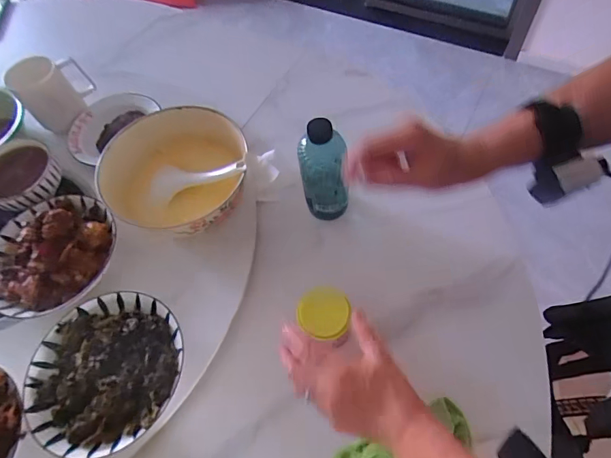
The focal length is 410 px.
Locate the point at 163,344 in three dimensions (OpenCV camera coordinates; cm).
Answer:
(-16.8, 13.7, 50.6)

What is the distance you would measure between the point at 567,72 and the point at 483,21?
46.9 centimetres

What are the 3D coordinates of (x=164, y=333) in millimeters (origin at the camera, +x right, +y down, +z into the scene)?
(-170, 126, 514)

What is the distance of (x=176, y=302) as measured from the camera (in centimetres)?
57.8

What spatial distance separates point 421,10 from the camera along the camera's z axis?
211.5 centimetres

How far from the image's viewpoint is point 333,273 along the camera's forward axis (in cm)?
60.8

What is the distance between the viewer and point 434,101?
169.5 cm

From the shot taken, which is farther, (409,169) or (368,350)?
(368,350)

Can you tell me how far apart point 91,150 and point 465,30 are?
6.162 ft

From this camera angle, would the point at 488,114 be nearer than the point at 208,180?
No

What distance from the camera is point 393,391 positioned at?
1.288 ft

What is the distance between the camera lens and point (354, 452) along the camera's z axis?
471 millimetres

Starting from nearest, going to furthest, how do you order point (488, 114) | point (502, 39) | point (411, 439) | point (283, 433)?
1. point (411, 439)
2. point (283, 433)
3. point (488, 114)
4. point (502, 39)

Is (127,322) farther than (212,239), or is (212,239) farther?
(212,239)

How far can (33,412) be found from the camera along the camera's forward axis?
484 millimetres

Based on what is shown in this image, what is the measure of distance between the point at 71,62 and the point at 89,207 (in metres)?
0.291

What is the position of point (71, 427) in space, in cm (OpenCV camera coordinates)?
(-25.6, 21.8, 47.6)

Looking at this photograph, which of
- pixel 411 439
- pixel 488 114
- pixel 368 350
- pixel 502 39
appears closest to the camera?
pixel 411 439

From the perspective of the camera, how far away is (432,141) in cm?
37.0

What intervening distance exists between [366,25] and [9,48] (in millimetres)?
1631

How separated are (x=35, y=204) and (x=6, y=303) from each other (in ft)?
0.484

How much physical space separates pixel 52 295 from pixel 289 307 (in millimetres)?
307

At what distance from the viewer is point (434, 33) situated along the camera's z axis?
77.04 inches
